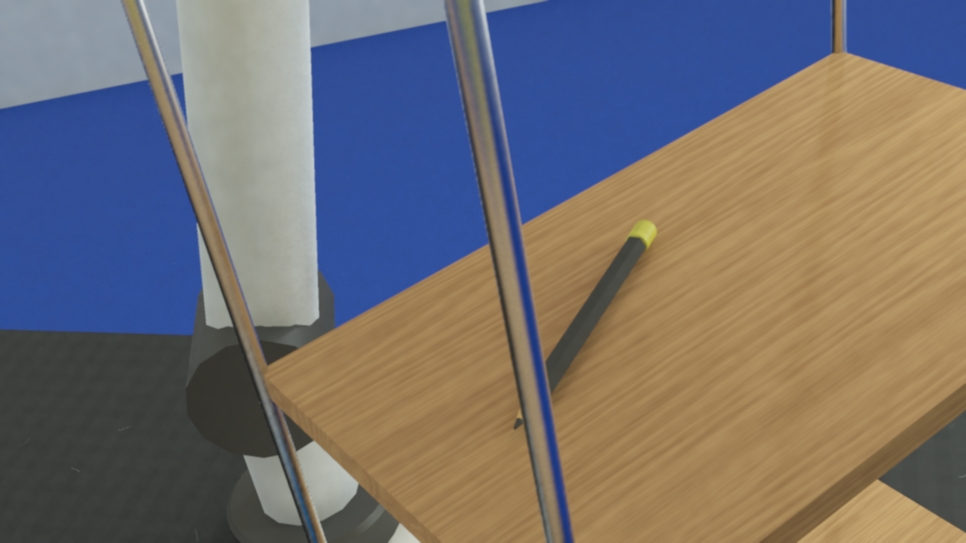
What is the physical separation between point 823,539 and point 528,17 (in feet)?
9.35

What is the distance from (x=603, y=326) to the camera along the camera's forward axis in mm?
520

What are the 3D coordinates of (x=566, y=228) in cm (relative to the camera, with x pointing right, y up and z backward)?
(4.0, 2.1, -58.7)

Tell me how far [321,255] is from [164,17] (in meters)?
1.21

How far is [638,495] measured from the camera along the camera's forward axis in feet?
1.44

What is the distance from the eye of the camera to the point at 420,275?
2.53 m

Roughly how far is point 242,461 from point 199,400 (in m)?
0.22

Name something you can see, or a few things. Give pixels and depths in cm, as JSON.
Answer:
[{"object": "pencil", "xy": [596, 305], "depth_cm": 51.7}]

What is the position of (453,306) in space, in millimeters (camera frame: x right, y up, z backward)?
(-13, -16, -549)

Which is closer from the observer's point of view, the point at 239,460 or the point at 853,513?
the point at 853,513

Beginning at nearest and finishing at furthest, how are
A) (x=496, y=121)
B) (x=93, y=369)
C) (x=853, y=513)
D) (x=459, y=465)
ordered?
(x=496, y=121) < (x=459, y=465) < (x=853, y=513) < (x=93, y=369)

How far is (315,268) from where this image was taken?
783 millimetres

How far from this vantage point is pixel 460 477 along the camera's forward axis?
1.508ft

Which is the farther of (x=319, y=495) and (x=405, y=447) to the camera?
(x=319, y=495)

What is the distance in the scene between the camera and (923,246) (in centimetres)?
53.0

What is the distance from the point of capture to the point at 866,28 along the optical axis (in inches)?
122.62

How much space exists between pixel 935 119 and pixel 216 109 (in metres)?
0.38

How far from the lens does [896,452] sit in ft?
1.46
